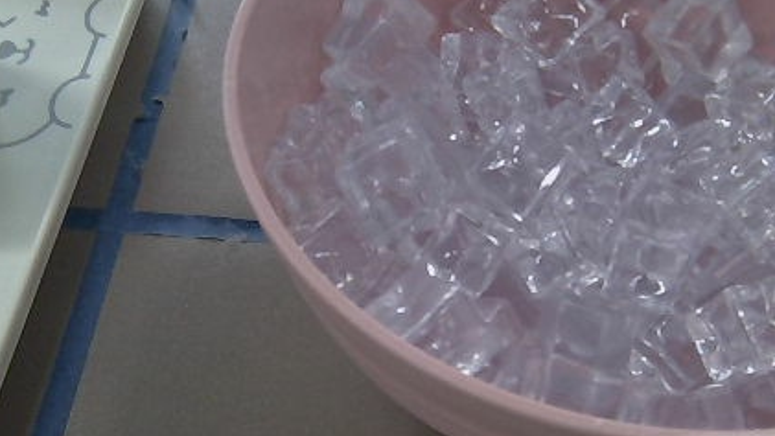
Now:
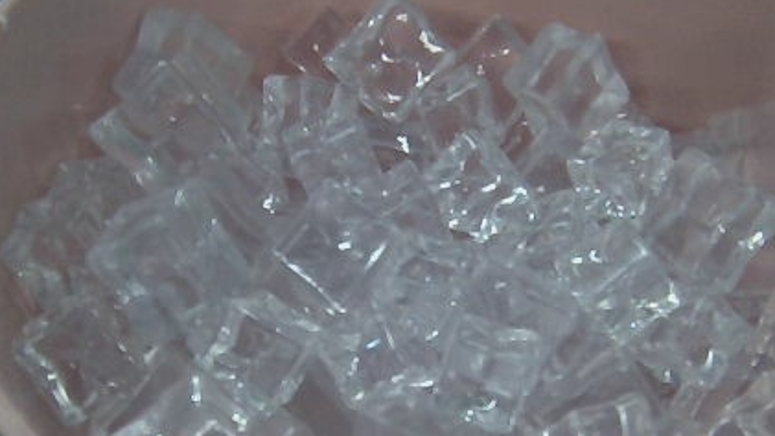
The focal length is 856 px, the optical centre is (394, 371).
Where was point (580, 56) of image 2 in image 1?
[712, 9]
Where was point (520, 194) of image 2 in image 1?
[663, 125]
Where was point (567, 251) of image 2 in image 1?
[708, 169]
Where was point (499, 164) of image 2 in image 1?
[647, 100]
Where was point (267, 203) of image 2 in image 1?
[454, 136]
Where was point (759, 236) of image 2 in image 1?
out of view
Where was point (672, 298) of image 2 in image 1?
out of view
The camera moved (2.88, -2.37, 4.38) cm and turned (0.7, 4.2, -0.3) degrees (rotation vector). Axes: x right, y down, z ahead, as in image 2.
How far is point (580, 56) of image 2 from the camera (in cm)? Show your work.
Match in image 1: (712, 9)
Lens distortion: small
Without the rotation = (712, 9) rotated by (-0.7, -4.2, 0.3) degrees = (643, 31)
Disparity in x = 643 - 580 = 63 px
Pixels from centre = 643 - 394 = 249 px
Depth = (focal length * move right - pixels from centre * move ahead) / disparity = (856 * 2.88 - 249 * 4.38) / 63 = (2465.28 - 1090.62) / 63 = 1374.66 / 63 = 21.8 cm
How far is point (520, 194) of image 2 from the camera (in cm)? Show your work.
Match in image 1: (663, 125)
Lens distortion: small
Without the rotation = (663, 125) rotated by (-0.7, -4.2, 0.3) degrees = (596, 142)
Disparity in x = 596 - 520 = 76 px
Pixels from centre = 596 - 394 = 202 px
Depth = (focal length * move right - pixels from centre * move ahead) / disparity = (856 * 2.88 - 202 * 4.38) / 76 = (2465.28 - 884.76) / 76 = 1580.52 / 76 = 20.8 cm
